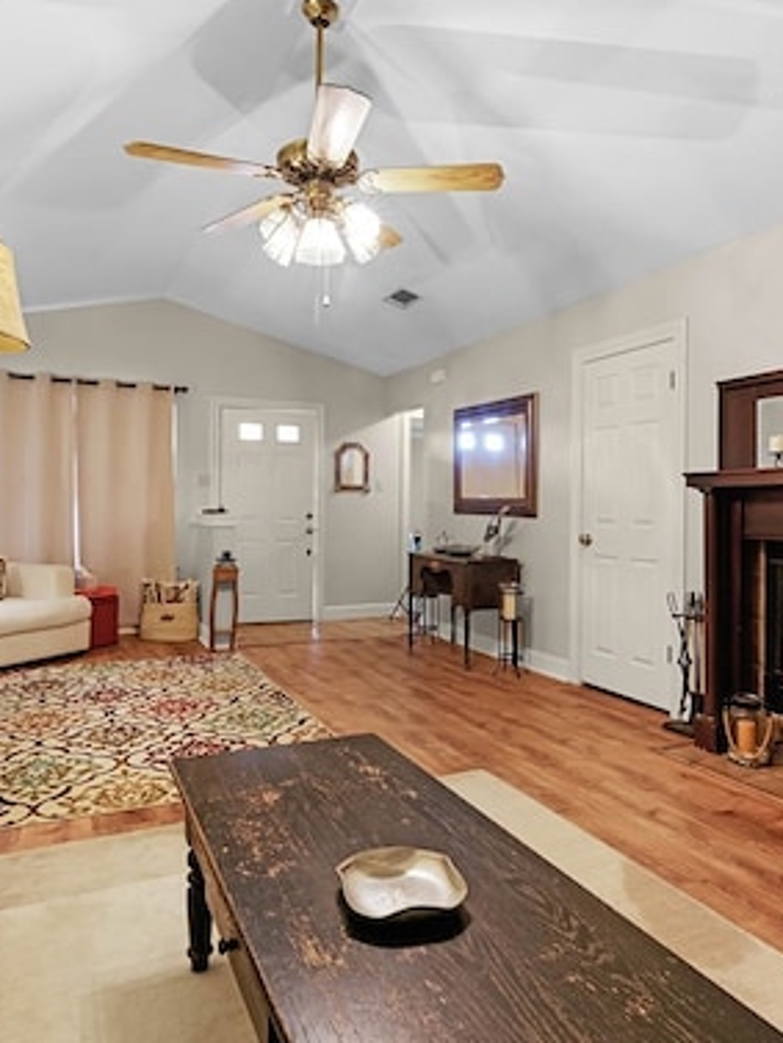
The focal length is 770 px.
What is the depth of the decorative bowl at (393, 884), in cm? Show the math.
Endpoints: (339, 893), (463, 875)
Real span ≈ 21.3 cm
Span in pixels = sqrt((463 - 339)^2 + (893 - 875)^2) = 125 px
Depth = focal length * real span / span in pixels = 770 * 21.3 / 125 = 131.2 cm
